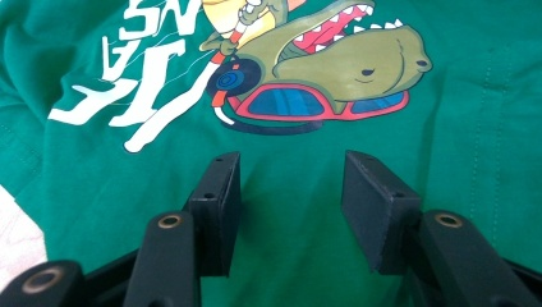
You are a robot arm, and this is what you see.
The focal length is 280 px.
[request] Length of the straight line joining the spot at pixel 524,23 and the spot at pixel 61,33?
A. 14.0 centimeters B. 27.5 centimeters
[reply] B.
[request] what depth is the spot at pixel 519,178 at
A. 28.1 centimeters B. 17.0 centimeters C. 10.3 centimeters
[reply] C.
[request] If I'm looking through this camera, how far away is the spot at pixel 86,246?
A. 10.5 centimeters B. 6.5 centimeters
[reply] A.
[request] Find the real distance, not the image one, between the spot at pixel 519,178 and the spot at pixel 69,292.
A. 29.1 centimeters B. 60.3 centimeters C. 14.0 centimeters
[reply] C.
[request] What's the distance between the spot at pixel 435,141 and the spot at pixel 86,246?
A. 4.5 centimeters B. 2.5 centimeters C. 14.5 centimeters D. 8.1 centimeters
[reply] C.
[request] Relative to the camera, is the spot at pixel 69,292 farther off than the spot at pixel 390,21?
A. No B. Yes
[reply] A.
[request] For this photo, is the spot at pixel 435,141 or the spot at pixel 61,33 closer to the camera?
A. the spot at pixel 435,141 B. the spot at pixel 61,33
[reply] A.
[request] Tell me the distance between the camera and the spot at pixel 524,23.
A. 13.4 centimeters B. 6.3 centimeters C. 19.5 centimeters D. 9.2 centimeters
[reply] A.
